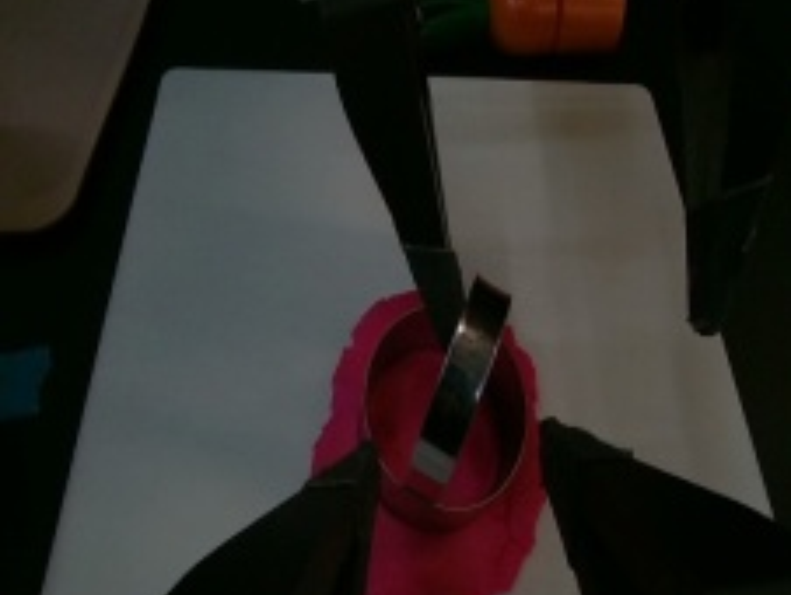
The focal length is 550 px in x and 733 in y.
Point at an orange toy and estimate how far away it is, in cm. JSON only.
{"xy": [551, 1], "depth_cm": 29.3}
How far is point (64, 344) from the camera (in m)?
0.221
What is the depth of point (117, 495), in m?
0.197
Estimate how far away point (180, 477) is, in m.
0.202
